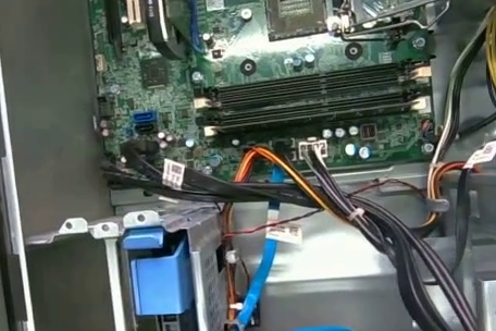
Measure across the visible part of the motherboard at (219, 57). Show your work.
Physical span ≈ 24.5 cm
Endpoints: (96, 57), (431, 57)
Span in pixels = 431 - 96 = 335 px
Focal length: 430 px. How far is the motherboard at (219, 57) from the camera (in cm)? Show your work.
Distance = focal length · physical span / span in pixels = 430 · 24.5 / 335 = 31.4 cm
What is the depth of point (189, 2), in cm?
31.0
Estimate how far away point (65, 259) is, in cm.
26.9
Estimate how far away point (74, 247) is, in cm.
28.6
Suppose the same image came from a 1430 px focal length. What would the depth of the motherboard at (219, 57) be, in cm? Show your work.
Distance = focal length · physical span / span in pixels = 1430 · 24.5 / 335 = 104.6 cm
